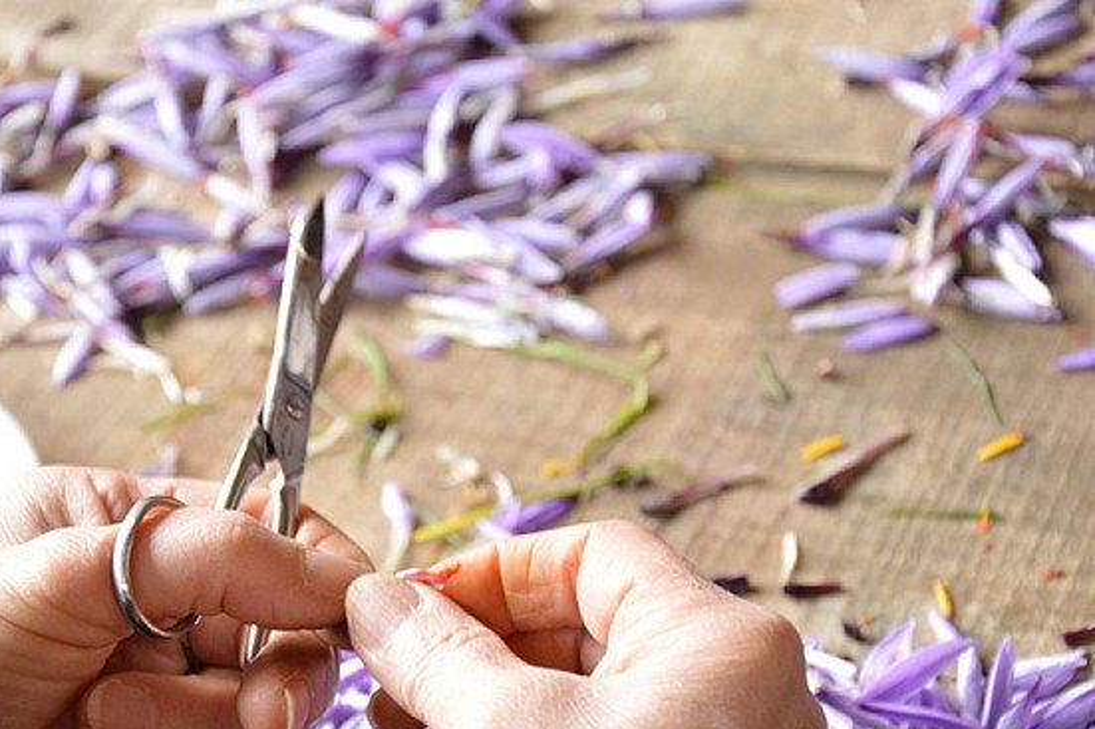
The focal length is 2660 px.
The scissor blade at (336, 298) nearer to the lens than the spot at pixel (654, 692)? No
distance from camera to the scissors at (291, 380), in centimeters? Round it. 61 centimeters
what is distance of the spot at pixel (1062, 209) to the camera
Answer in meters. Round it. 0.81 meters
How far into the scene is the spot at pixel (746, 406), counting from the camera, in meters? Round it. 0.77 meters
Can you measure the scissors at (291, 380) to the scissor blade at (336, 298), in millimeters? 29 millimeters
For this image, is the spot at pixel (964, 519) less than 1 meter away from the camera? Yes
